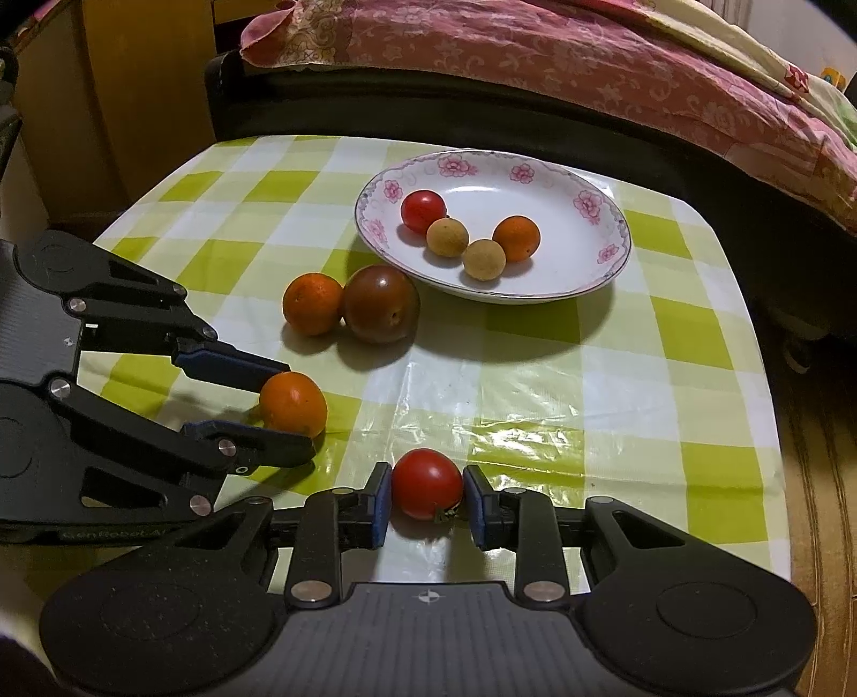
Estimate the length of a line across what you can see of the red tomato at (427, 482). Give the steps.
Actual size ~ 2.7 cm
Edge pixels: (427, 449), (427, 520)
Apparent size = 520 - 449 = 71 px
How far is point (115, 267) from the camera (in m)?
0.122
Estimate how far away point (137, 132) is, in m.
0.487
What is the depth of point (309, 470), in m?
0.167
